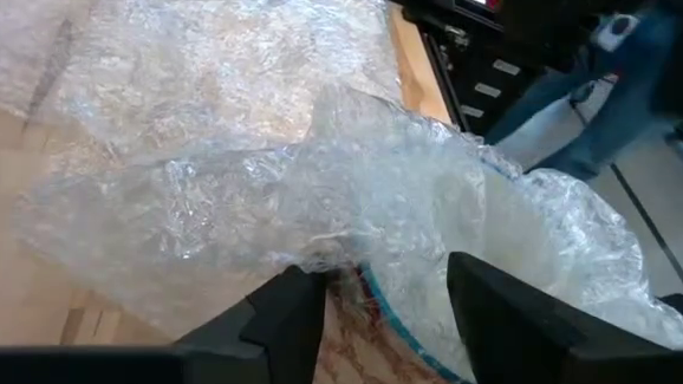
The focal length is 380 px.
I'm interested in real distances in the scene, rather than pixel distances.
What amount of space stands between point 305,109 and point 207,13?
0.339ft

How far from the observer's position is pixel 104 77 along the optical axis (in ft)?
0.69

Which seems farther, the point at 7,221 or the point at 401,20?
the point at 401,20

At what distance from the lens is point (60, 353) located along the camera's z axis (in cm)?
3.4

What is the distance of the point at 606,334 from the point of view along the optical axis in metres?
0.06

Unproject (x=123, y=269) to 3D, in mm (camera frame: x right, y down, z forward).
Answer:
(-80, 29, 141)

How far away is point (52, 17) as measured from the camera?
8.70 inches

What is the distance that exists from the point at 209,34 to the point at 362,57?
12.0 centimetres

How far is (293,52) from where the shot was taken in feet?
0.95

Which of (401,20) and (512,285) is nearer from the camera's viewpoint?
(512,285)

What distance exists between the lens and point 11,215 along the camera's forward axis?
0.503 ft

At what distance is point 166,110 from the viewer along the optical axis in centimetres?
21.1

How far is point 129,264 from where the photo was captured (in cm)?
14.1

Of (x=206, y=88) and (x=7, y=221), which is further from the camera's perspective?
(x=206, y=88)

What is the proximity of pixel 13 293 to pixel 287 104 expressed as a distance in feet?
0.55

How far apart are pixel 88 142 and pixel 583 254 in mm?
216

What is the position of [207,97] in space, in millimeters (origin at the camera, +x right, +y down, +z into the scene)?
(-79, -55, 229)
